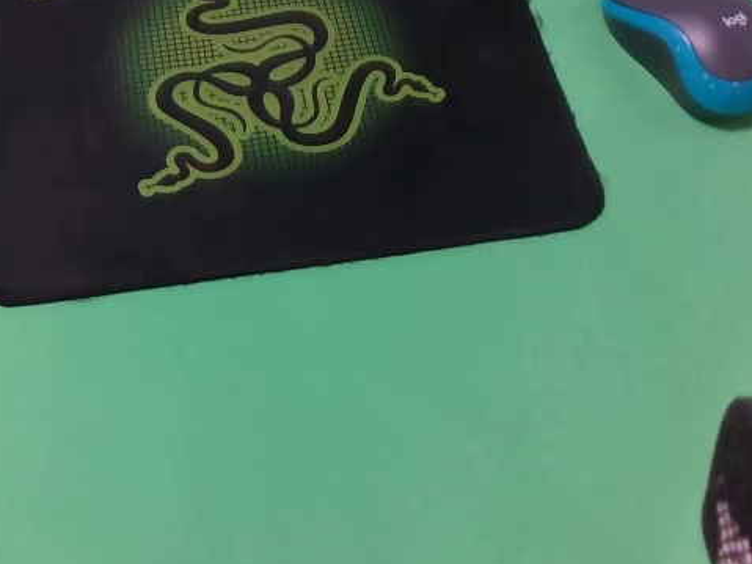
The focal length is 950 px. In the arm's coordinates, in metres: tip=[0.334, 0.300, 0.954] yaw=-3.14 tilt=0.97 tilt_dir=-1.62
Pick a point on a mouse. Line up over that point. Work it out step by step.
Mouse: pixel (689, 25)
Going straight down, the gripper lands: below the picture
Error right in the picture ≈ 0.199 m
Error up in the picture ≈ 0.275 m
Picture right, in the arm's axes = (cos(yaw), sin(yaw)) = (cos(-3.14), sin(-3.14)) = (-1.000, -0.002)
Picture up, in the arm's axes = (-sin(yaw), cos(yaw)) = (0.002, -1.000)
Move = error right * picture right + error up * picture up = 0.199 * (-1.000, -0.002) + 0.275 * (0.002, -1.000) = (-0.198, -0.275) m
Target = tip + move = (0.334, 0.300) + (-0.198, -0.275) = (0.136, 0.025) m
Distance to move = sqrt((-0.198)^2 + (-0.275)^2) = 0.339 m
Lined up already (within 0.02 m)? 0.339 >= 0.02, so no
